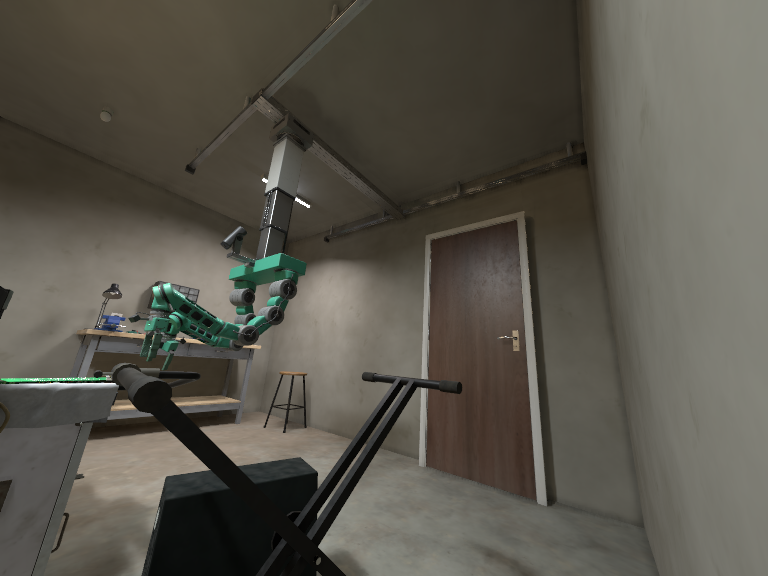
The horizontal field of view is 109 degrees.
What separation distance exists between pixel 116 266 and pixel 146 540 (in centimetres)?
278.6

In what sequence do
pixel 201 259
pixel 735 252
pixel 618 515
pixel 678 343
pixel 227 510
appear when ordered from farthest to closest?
pixel 201 259, pixel 618 515, pixel 227 510, pixel 678 343, pixel 735 252

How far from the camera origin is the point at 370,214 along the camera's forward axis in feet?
11.432

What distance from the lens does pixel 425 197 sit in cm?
303.3

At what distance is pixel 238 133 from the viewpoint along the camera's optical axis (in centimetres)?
235.0

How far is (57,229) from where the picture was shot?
2.537 meters

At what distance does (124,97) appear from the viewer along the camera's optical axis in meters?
2.085

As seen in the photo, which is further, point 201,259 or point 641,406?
point 201,259

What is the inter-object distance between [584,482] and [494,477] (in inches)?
20.76

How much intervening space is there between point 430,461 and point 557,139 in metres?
2.772

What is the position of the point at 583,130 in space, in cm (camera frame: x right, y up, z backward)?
(152.3, 120.3, -207.5)

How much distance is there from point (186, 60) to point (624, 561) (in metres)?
3.649

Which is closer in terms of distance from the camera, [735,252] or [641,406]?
[735,252]

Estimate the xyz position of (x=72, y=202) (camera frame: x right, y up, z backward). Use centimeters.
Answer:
(-301.7, 82.8, -263.2)

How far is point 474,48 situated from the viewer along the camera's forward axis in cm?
160.6

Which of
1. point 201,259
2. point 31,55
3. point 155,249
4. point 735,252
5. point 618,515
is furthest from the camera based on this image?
point 201,259

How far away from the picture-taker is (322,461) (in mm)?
2141

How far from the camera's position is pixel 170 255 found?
3216 mm

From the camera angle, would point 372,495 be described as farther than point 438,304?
No

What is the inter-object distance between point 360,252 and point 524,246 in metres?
1.918

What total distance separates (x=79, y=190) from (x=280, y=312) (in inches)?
115.66

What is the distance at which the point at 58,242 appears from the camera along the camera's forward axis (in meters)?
2.534

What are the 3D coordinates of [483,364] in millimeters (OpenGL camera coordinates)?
(774, -595, -2114)
